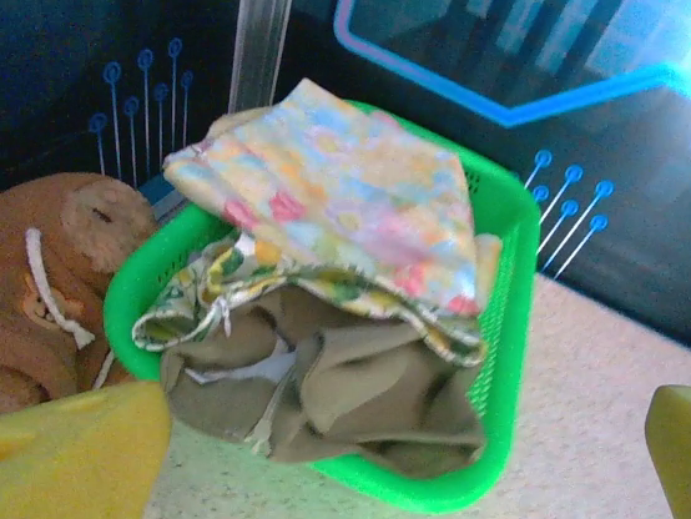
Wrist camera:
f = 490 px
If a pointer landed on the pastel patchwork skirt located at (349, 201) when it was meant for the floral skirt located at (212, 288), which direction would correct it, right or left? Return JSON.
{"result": "left"}
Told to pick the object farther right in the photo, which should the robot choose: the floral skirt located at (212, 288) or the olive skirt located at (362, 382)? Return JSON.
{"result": "the olive skirt"}
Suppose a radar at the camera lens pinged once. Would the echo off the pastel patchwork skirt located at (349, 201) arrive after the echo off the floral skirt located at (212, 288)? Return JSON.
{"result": "yes"}
